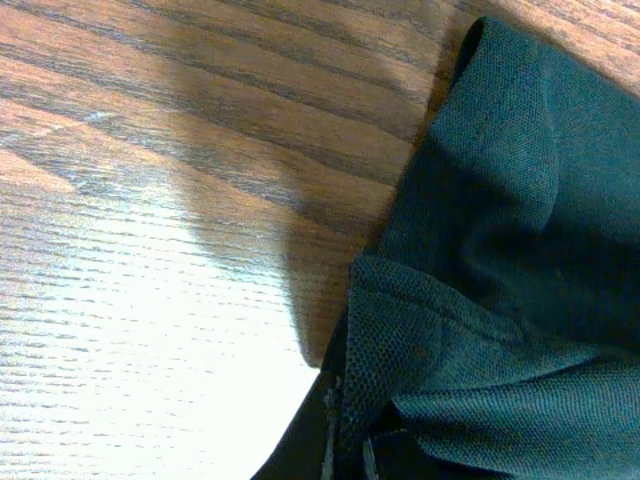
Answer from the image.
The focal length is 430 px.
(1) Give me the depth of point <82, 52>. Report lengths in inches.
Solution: 4.9
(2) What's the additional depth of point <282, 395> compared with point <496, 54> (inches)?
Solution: 0.9
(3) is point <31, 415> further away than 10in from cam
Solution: no
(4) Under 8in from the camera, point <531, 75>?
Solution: yes
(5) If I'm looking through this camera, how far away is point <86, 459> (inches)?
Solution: 6.1
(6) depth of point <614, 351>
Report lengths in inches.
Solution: 6.9
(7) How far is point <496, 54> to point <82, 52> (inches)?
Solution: 4.9
